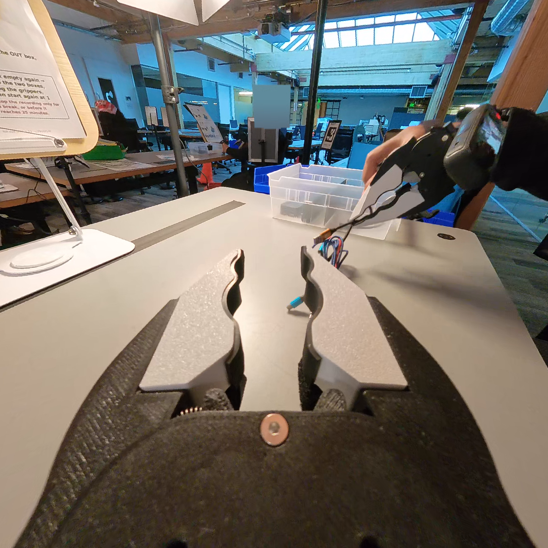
Input: Camera distance of the grey tape strip at x=189, y=221? (Unit: centimetres) No need to be exact.
Output: 54 cm
Input: how far is it the orange plug at x=321, y=238 to the grey table at x=177, y=252
(Unit: centimetres) No need to be exact.
Output: 25 cm
Input: Length of the straight line joining the light blue connector at x=296, y=304 and the grey tape strip at x=189, y=221? (Unit: centimetres) No need to be exact.
Output: 37 cm
Input: Quick one: the orange plug at x=321, y=238 or pixel x=326, y=218, which is farther out from the camera?
Output: pixel x=326, y=218
Input: how far away is pixel x=280, y=365 from the camera in this shot
(Unit: centimetres) No need to be exact.
Output: 23 cm
Input: Work out whether the grey table at x=177, y=252 or the light blue connector at x=296, y=304 is the more distant one.
Output: the grey table
Input: what is distance of pixel x=542, y=310 to the camera
(Unit: centimetres) No need to be exact.
Output: 162 cm
